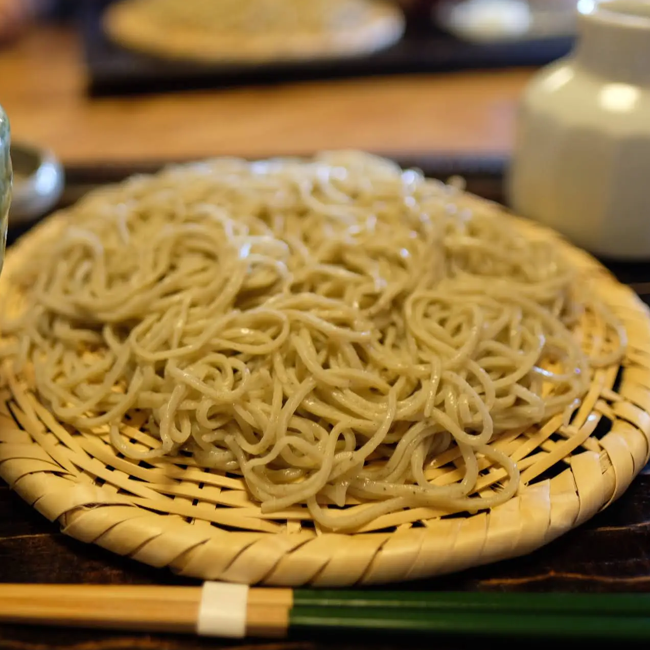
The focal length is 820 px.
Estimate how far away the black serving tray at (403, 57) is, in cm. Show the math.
Edge pixels: (84, 54), (566, 54)
True span ~ 34.4 cm
Span in the image = 566 - 84 = 482 px
Distance from the camera = focal length * true span / span in the image = 820 * 34.4 / 482 = 58.5 cm
